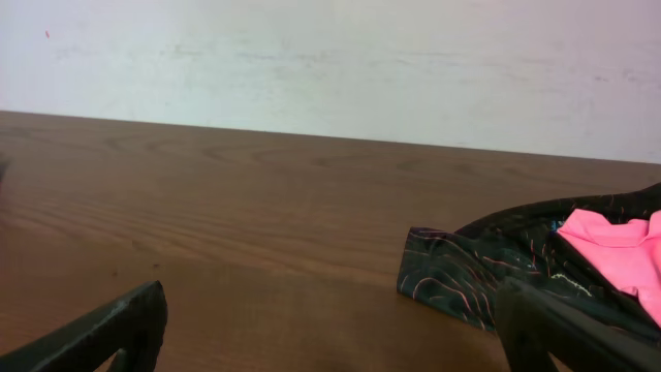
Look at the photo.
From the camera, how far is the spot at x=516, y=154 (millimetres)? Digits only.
569
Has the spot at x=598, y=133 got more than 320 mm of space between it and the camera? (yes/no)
Yes
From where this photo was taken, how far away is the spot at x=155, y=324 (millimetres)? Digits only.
90
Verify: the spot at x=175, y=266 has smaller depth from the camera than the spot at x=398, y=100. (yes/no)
Yes
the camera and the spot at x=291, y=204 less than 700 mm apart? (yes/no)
Yes
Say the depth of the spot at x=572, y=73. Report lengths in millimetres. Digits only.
501
